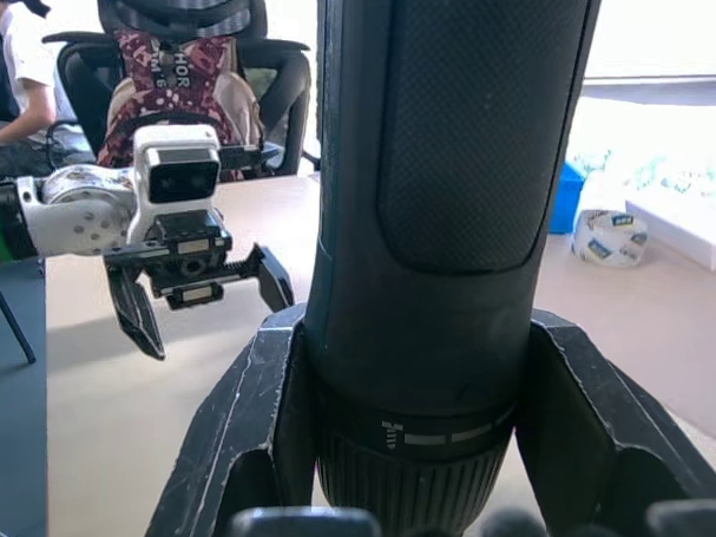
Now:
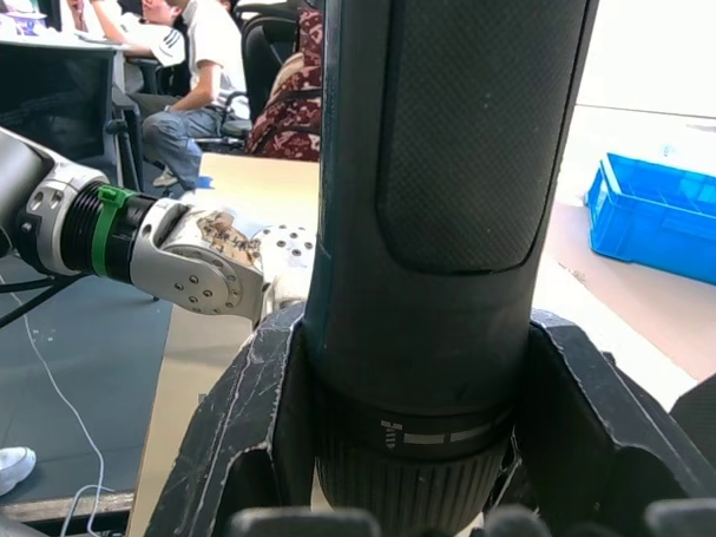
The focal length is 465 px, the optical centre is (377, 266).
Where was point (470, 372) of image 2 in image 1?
on the gripper
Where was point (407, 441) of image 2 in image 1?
on the gripper
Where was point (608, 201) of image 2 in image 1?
hidden
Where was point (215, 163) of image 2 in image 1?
hidden
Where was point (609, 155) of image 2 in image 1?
hidden
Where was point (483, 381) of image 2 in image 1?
on the gripper
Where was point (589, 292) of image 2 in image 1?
hidden
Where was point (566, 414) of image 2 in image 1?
on the gripper
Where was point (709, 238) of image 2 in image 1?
hidden
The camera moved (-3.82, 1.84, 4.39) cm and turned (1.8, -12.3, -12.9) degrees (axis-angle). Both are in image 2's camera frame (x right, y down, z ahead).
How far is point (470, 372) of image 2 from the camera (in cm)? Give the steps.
Match in image 1: it moves with the camera, so can't triangulate
Estimated depth ≈ 6.8 cm
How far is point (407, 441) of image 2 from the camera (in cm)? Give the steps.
Match in image 1: it moves with the camera, so can't triangulate
Estimated depth ≈ 7.3 cm
